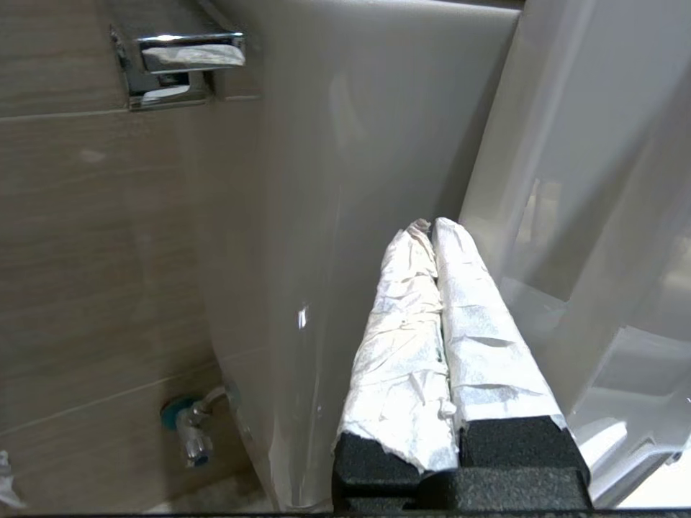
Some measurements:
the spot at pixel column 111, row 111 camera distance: 389 mm
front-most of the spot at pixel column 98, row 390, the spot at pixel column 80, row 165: the spot at pixel column 80, row 165
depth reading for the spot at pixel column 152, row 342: 543 mm
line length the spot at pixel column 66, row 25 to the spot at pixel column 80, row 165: 106 mm
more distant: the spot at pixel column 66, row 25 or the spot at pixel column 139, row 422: the spot at pixel column 139, row 422
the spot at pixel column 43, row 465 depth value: 575 mm
